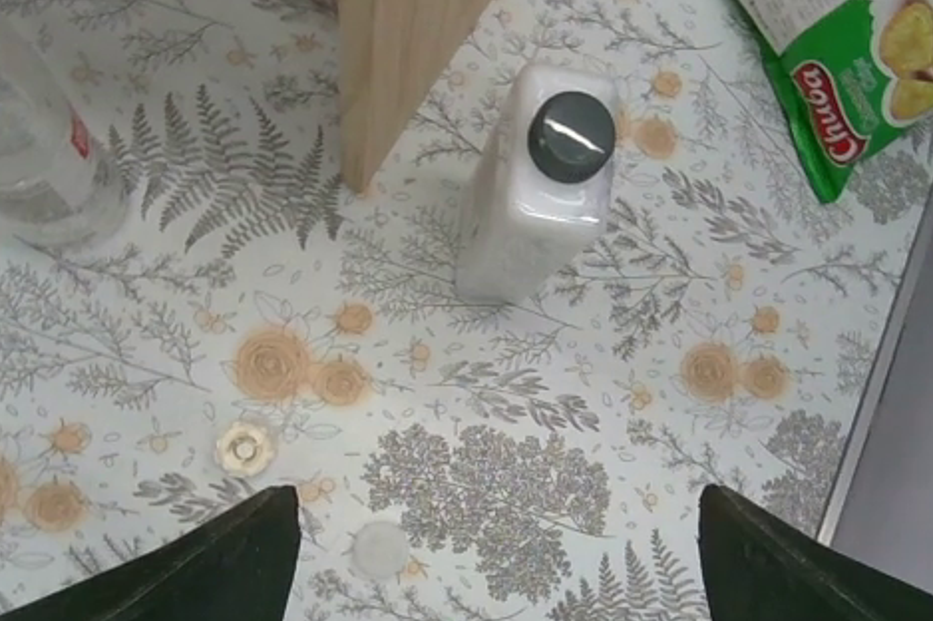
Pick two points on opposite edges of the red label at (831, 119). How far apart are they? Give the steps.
Actual size ≈ 7.3 cm
Opposite edges: (801, 64), (854, 160)
Apparent size = √((854 − 801)² + (160 − 64)²) = 110 px
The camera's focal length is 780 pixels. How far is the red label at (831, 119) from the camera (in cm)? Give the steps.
Depth = focal length × actual size ÷ apparent size = 780 × 7.3 ÷ 110 = 51.8 cm
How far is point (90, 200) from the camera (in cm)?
39.1
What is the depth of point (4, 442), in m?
0.431
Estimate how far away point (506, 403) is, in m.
0.490
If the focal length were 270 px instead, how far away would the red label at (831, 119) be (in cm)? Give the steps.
Depth = focal length × actual size ÷ apparent size = 270 × 7.3 ÷ 110 = 17.9 cm
